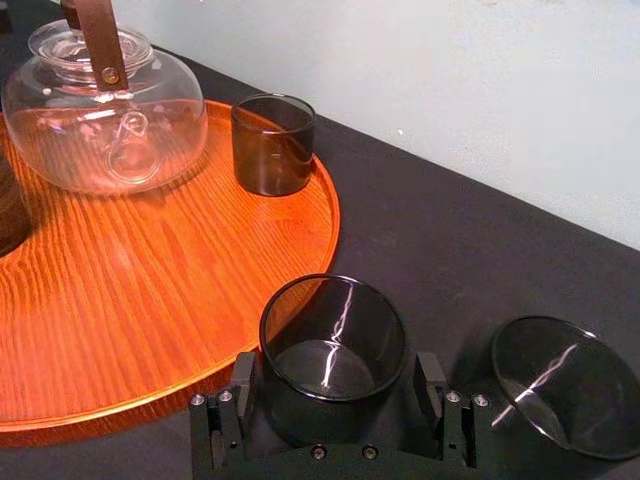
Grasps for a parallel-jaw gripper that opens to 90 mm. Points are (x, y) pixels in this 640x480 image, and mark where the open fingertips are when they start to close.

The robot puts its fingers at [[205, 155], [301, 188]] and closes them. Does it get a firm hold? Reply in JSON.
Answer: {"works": false, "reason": "slips"}

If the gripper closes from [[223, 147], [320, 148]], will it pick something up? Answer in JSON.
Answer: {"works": true}

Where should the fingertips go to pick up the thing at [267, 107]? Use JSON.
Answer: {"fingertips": [[218, 142], [324, 148]]}

